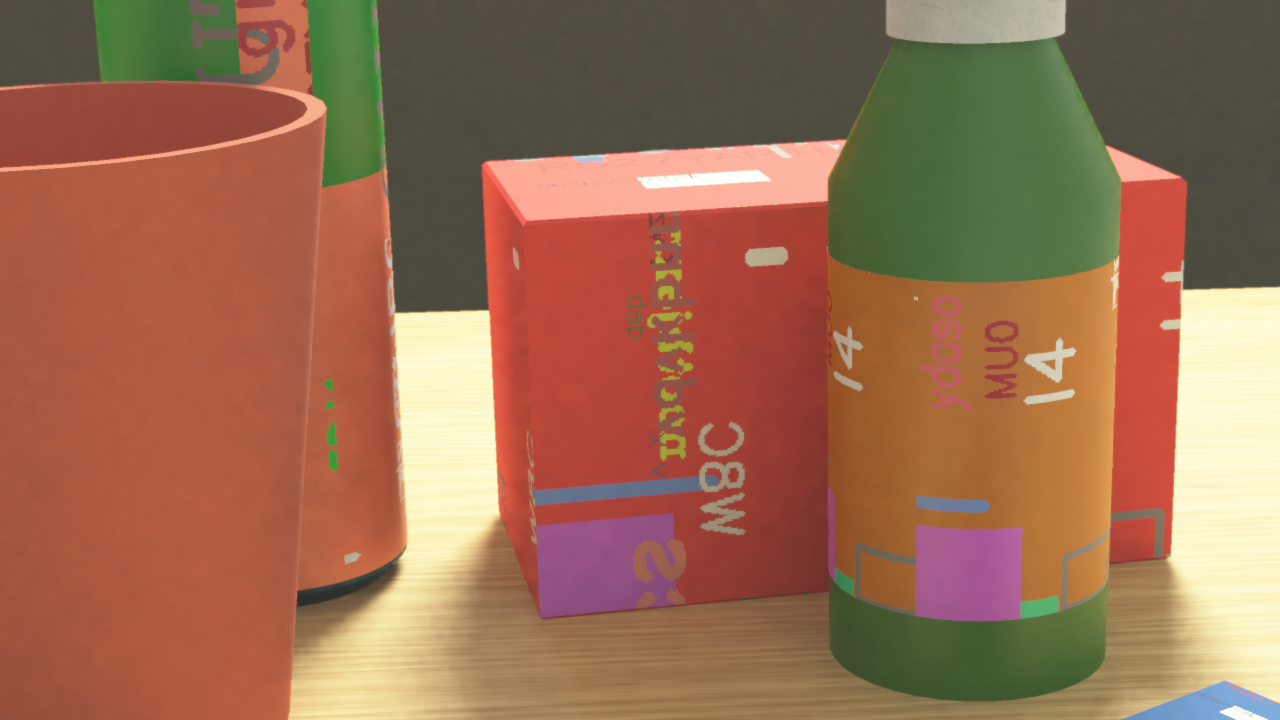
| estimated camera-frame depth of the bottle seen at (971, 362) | 36 cm |
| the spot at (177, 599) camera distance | 34 cm |
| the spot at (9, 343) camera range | 31 cm |
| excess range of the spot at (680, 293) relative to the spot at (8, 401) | 9 cm |
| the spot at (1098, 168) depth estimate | 36 cm |
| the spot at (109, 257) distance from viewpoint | 31 cm |
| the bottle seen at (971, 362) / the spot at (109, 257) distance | 14 cm |
